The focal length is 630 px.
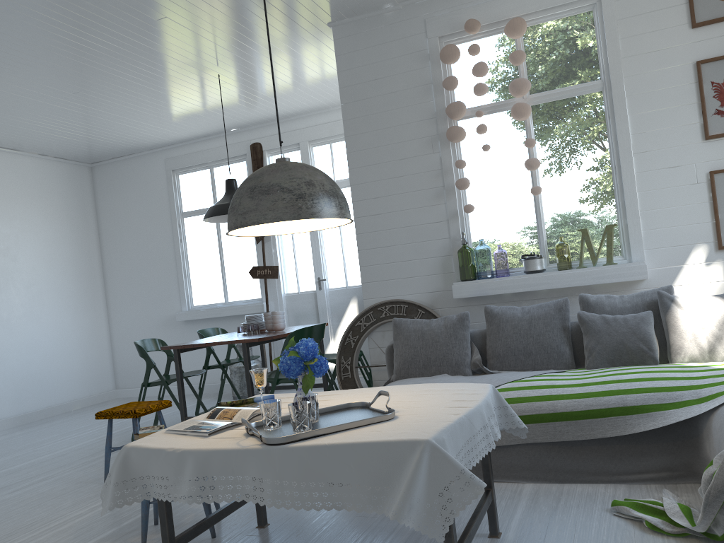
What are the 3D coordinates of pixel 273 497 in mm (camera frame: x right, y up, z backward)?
(-334, -807, -2359)

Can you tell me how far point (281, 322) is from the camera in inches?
250

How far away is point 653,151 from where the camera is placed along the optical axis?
4.75 meters

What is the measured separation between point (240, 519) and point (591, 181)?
11.8ft

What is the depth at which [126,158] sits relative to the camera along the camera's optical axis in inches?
376

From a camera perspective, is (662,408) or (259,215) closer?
(259,215)

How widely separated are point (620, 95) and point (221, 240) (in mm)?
5883

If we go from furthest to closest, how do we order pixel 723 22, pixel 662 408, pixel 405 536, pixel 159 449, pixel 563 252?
1. pixel 563 252
2. pixel 723 22
3. pixel 662 408
4. pixel 405 536
5. pixel 159 449

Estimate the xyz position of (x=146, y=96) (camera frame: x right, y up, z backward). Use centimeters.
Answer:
(-242, 209, -702)

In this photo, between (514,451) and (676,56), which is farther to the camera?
(676,56)

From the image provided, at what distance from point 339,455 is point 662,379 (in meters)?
2.32

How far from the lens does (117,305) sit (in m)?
9.71

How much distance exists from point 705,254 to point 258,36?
4.21m

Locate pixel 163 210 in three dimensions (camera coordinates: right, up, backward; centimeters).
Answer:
(-295, 108, -932)

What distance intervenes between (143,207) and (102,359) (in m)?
2.41

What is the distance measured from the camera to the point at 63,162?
30.6 feet

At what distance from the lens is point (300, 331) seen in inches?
210

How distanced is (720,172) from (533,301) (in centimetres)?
164

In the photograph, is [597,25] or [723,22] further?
[597,25]

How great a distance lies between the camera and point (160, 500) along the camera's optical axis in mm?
2795

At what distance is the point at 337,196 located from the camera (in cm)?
283

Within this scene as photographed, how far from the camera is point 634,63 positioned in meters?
4.78

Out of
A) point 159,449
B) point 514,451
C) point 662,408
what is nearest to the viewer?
point 159,449
